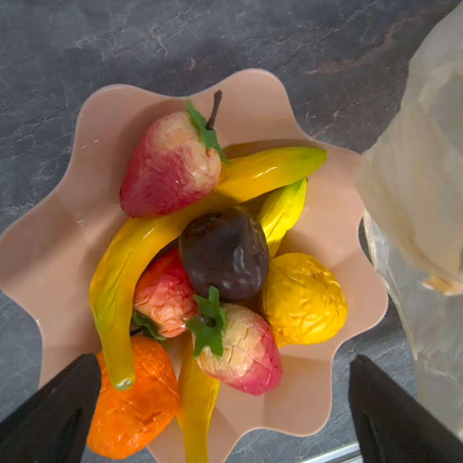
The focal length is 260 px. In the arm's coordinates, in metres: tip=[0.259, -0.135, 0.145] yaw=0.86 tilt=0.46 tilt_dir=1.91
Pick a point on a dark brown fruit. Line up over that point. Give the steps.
Dark brown fruit: at (225, 257)
Going straight down, the gripper lands at: (188, 294)
Gap right in the image ≈ 0.018 m
Gap up in the image ≈ 0.028 m
Image right, in the arm's axes = (cos(yaw), sin(yaw)) = (cos(0.86), sin(0.86)) = (0.652, 0.758)
Image up, in the arm's axes = (-sin(yaw), cos(yaw)) = (-0.758, 0.652)
Move = gap right × image right + gap up × image up = 0.018 × (0.652, 0.758) + 0.028 × (-0.758, 0.652) = (-0.009, 0.032) m
Goal = tip + move = (0.259, -0.135) + (-0.009, 0.032) = (0.250, -0.103) m
Distance to move = √((-0.009)² + 0.032²) = 0.033 m
Lined up before the move (within 0.02 m)? 0.033 ≥ 0.02, so no
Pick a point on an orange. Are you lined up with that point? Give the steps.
Orange: at (135, 404)
Going straight down, the gripper lands at: (188, 294)
Gap right in the image ≈ -0.035 m
Gap up in the image ≈ -0.047 m
Image right, in the arm's axes = (cos(yaw), sin(yaw)) = (cos(0.86), sin(0.86)) = (0.652, 0.758)
Image up, in the arm's axes = (-sin(yaw), cos(yaw)) = (-0.758, 0.652)
Move = gap right × image right + gap up × image up = -0.035 × (0.652, 0.758) + (-0.047) × (-0.758, 0.652) = (0.013, -0.057) m
Goal = tip + move = (0.259, -0.135) + (0.013, -0.057) = (0.272, -0.192) m
Distance to move = √(0.013² + (-0.057)²) = 0.058 m
Lined up (within 0.02 m)? 0.058 ≥ 0.02, so no
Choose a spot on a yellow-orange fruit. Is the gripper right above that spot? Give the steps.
Yellow-orange fruit: at (303, 298)
Going straight down, the gripper lands at: (188, 294)
Gap right in the image ≈ 0.070 m
Gap up in the image ≈ 0.000 m
Image right, in the arm's axes = (cos(yaw), sin(yaw)) = (cos(0.86), sin(0.86)) = (0.652, 0.758)
Image up, in the arm's axes = (-sin(yaw), cos(yaw)) = (-0.758, 0.652)
Move = gap right × image right + gap up × image up = 0.070 × (0.652, 0.758) + 0.000 × (-0.758, 0.652) = (0.046, 0.053) m
Goal = tip + move = (0.259, -0.135) + (0.046, 0.053) = (0.305, -0.082) m
Distance to move = √(0.046² + 0.053²) = 0.070 m
Lined up (within 0.02 m)? 0.070 ≥ 0.02, so no
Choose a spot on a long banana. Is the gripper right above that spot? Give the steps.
Long banana: at (167, 240)
Going straight down, the gripper lands at: (188, 294)
Gap right in the image ≈ -0.013 m
Gap up in the image ≈ 0.034 m
Image right, in the arm's axes = (cos(yaw), sin(yaw)) = (cos(0.86), sin(0.86)) = (0.652, 0.758)
Image up, in the arm's axes = (-sin(yaw), cos(yaw)) = (-0.758, 0.652)
Move = gap right × image right + gap up × image up = -0.013 × (0.652, 0.758) + 0.034 × (-0.758, 0.652) = (-0.034, 0.012) m
Goal = tip + move = (0.259, -0.135) + (-0.034, 0.012) = (0.225, -0.123) m
Distance to move = √((-0.034)² + 0.012²) = 0.036 m
Lined up (within 0.02 m)? 0.036 ≥ 0.02, so no
